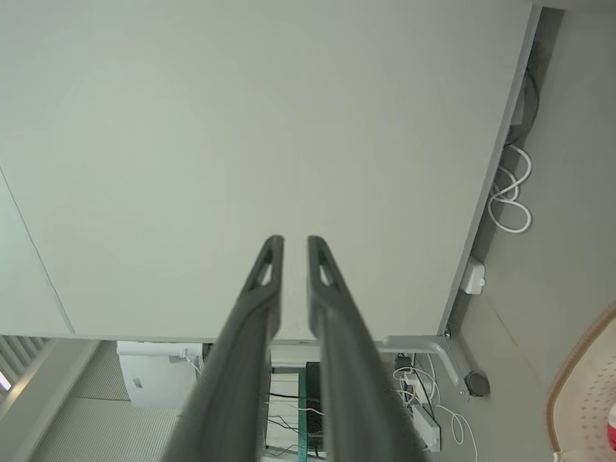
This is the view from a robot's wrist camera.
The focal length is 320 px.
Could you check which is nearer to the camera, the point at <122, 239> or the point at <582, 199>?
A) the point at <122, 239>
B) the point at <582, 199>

B

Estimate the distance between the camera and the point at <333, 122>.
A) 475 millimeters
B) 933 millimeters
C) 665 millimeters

C

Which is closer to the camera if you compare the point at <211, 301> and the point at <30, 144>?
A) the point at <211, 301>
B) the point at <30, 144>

B

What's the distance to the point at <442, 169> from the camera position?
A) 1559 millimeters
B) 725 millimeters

B

